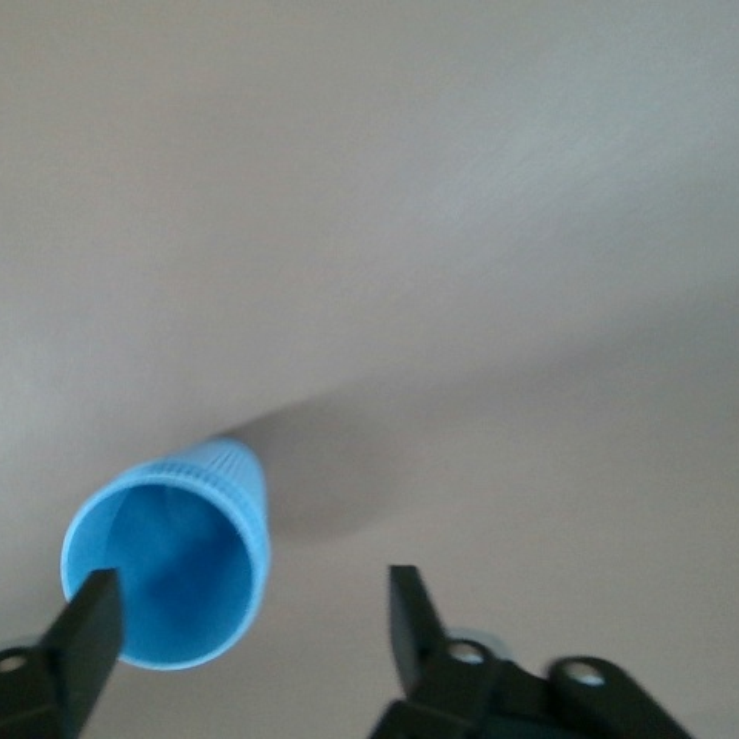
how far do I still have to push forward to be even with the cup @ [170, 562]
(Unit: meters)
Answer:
0.148
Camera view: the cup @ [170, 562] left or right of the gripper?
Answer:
left
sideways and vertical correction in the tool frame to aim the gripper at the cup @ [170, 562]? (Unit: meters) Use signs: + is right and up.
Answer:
-0.054, -0.059
